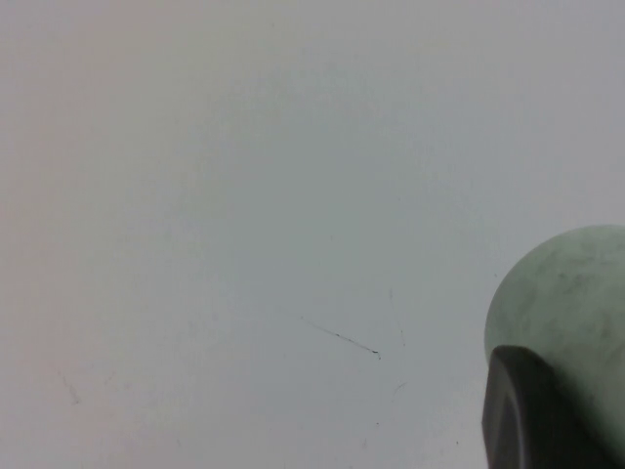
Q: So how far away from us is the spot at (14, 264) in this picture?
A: It's 43.0cm away.
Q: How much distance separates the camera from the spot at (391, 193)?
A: About 56.7cm.
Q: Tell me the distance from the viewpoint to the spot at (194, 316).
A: Maybe 49.3cm.
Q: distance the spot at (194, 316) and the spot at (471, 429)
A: Looks like 31.5cm.
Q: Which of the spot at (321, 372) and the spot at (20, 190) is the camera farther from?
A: The more distant is the spot at (321, 372).
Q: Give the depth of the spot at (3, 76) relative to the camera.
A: Somewhere near 42.5cm.
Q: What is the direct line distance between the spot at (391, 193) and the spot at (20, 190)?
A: Straight line: 31.6cm.
